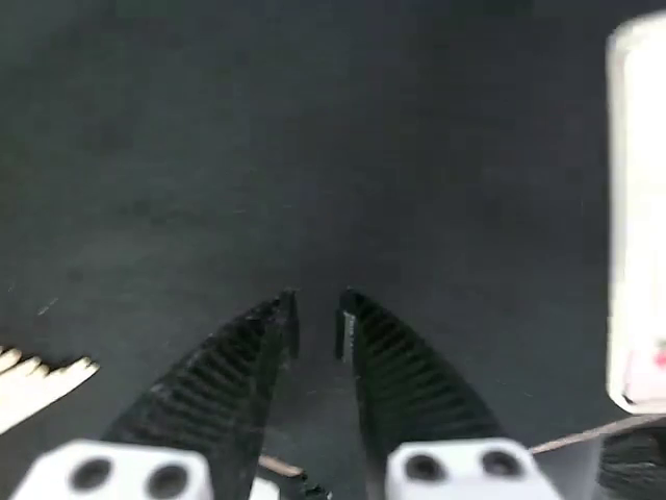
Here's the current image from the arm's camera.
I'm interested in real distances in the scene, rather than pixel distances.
Distance (the point at (84, 199), the point at (46, 292))	5.9 cm
Distance (the point at (91, 145), the point at (630, 171))	20.2 cm
Distance (the point at (350, 99), the point at (174, 419))	12.2 cm
closest between the point at (46, 292) and the point at (630, 171)	The point at (630, 171)
the point at (350, 99)-the point at (174, 419) closer to camera	The point at (174, 419)
viewer distance to the point at (91, 145)	18.5 cm
the point at (84, 199) depth value	19.8 cm
